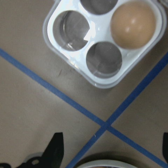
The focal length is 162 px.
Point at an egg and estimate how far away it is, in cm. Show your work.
Pixel: (132, 24)
Edge pixels: (110, 25), (156, 25)
Span in the image = 156 - 110 = 46 px
Physical span ~ 4.1 cm
Distance from the camera = focal length * physical span / span in the image = 162 * 4.1 / 46 = 14.4 cm
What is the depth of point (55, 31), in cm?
18.4
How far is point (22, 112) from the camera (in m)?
0.267
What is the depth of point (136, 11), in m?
0.135
